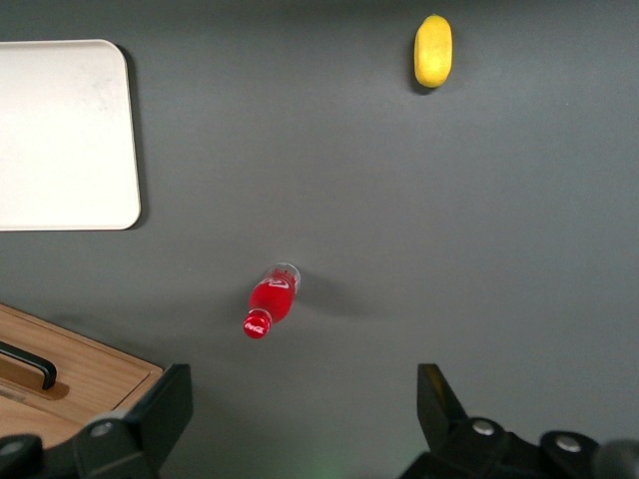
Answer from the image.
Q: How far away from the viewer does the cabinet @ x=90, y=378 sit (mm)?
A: approx. 552 millimeters
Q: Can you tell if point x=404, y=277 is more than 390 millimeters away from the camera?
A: yes
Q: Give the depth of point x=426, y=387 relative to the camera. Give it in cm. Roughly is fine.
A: approx. 12 centimeters
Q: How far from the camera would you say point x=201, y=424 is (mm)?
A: approx. 647 millimeters
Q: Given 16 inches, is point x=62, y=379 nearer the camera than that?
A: no
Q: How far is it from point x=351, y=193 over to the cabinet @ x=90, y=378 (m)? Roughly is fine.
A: approx. 0.47 meters
